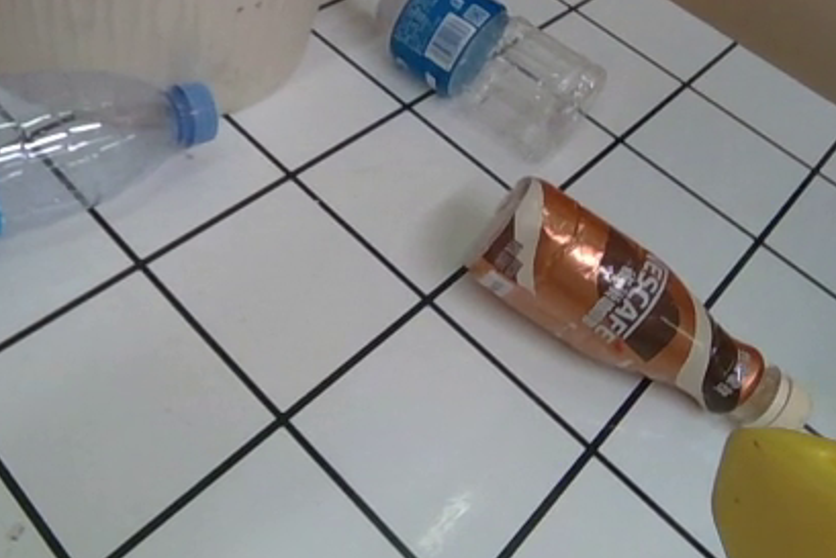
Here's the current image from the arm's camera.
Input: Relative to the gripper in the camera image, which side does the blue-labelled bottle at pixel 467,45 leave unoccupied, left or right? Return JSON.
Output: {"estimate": "left"}
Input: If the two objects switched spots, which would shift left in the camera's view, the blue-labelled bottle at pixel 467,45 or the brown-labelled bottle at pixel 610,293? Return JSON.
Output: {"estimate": "the brown-labelled bottle"}
